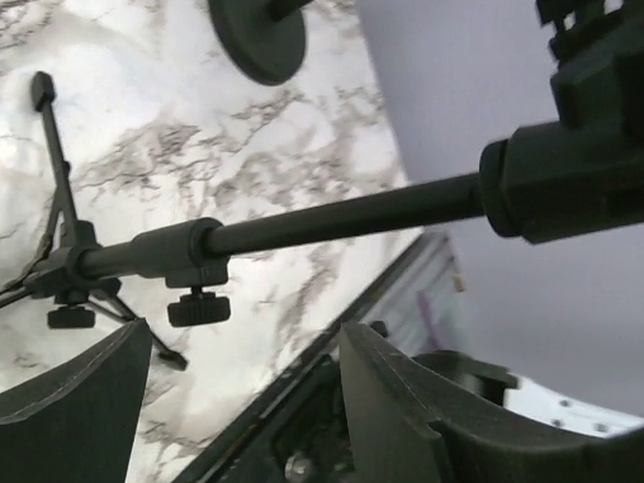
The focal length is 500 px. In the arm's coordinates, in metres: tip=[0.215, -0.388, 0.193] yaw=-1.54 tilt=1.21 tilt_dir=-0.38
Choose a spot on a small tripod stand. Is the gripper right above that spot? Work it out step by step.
Small tripod stand: pixel (72, 296)
Where the gripper would land: (22, 344)
Offset right in the picture ≈ -0.004 m
Offset up in the picture ≈ 0.020 m
Picture right, in the arm's axes = (cos(yaw), sin(yaw)) = (cos(-1.54), sin(-1.54)) = (0.031, -1.000)
Picture up, in the arm's axes = (-sin(yaw), cos(yaw)) = (1.000, 0.031)
Move = offset right * picture right + offset up * picture up = -0.004 * (0.031, -1.000) + 0.020 * (1.000, 0.031) = (0.020, 0.005) m
New position = tip + move = (0.215, -0.388) + (0.020, 0.005) = (0.235, -0.383) m
Length of the move = sqrt(0.020^2 + 0.005^2) = 0.021 m
Lined up (within 0.02 m)? 0.021 >= 0.02, so no
